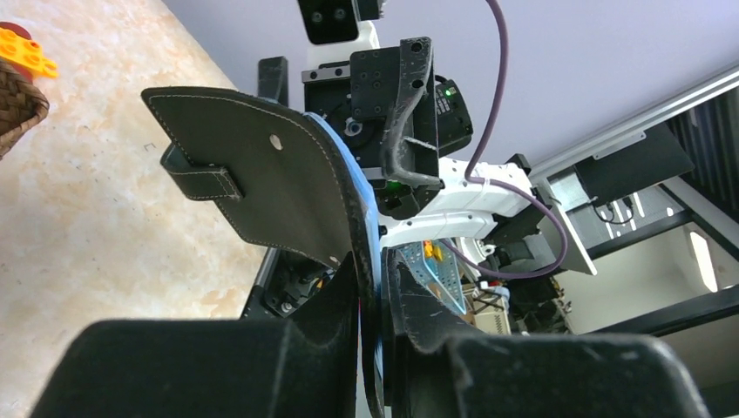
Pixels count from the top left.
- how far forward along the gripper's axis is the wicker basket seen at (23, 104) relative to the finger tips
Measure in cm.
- 15.0 cm.
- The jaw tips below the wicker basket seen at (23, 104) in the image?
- Yes.
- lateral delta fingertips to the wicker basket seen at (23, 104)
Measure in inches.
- Left by 10.0 in.
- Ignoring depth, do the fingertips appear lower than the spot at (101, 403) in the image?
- No.
